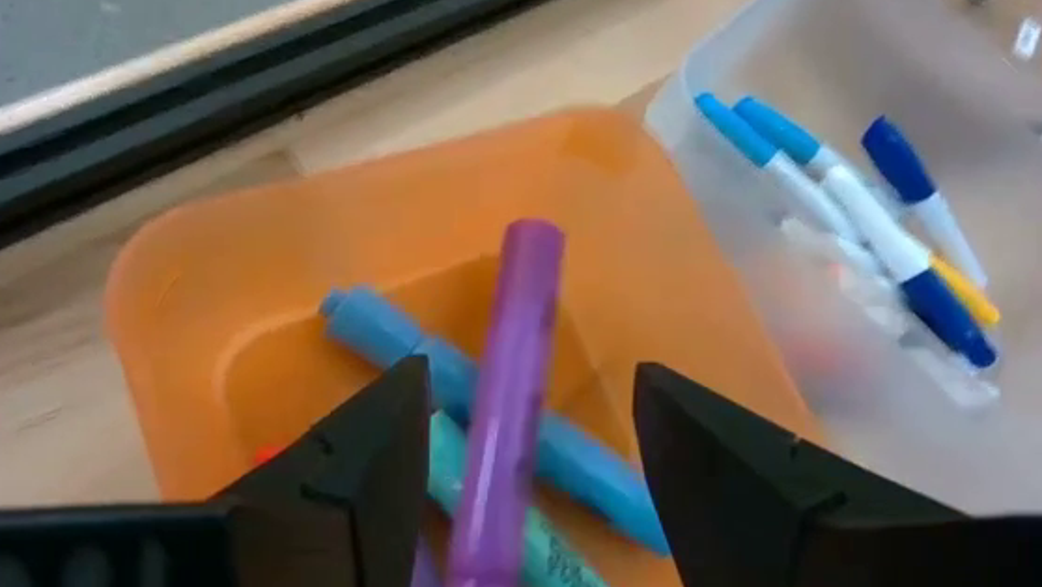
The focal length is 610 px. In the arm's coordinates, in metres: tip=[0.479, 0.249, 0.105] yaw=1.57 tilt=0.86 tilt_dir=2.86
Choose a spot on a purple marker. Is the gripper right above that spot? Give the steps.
Purple marker: pixel (505, 397)
Going straight down, the gripper lands at: (470, 440)
Gap right in the image ≈ 0.007 m
Gap up in the image ≈ 0.010 m
Image right, in the arm's axes = (cos(yaw), sin(yaw)) = (cos(1.57), sin(1.57)) = (0.001, 1.000)
Image up, in the arm's axes = (-sin(yaw), cos(yaw)) = (-1.000, 0.001)
Move = gap right * image right + gap up * image up = 0.007 * (0.001, 1.000) + 0.010 * (-1.000, 0.001) = (-0.010, 0.007) m
Target = tip + move = (0.479, 0.249) + (-0.010, 0.007) = (0.469, 0.256) m
Distance to move = sqrt((-0.010)^2 + 0.007^2) = 0.012 m
Lined up (within 0.02 m)? 0.012 < 0.02, so yes
